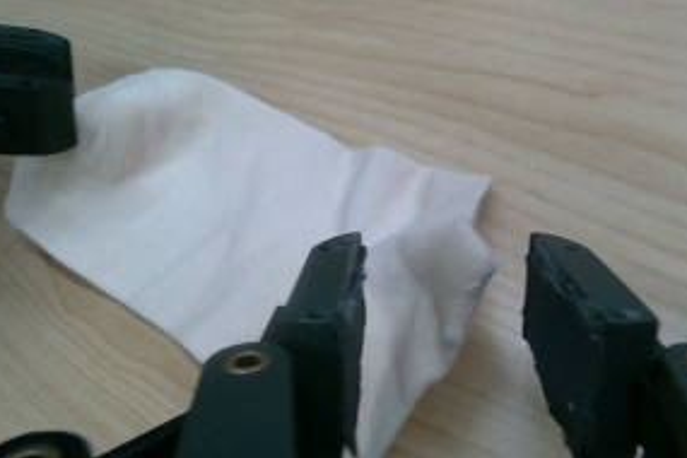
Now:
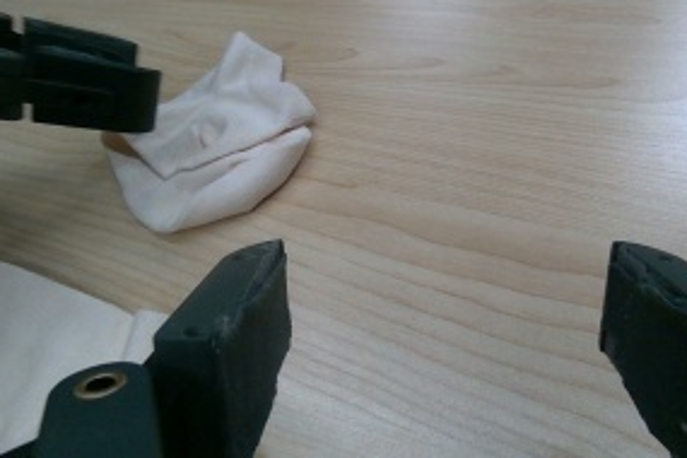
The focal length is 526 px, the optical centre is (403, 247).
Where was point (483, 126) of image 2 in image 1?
out of view
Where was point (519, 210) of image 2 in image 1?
out of view
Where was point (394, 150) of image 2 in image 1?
[646, 48]
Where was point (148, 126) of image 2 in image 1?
moved
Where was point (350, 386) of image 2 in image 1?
hidden
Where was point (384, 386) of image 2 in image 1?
hidden
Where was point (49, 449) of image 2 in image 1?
on the gripper
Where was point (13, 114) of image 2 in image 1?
moved
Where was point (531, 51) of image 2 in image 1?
out of view
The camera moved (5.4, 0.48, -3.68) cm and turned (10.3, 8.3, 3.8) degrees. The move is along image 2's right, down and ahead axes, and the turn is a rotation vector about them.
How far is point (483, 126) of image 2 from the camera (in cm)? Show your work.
In image 1: out of view, so can't triangulate
Depth ≈ 23.0 cm
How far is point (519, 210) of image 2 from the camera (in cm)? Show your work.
In image 1: out of view, so can't triangulate
Depth ≈ 19.5 cm
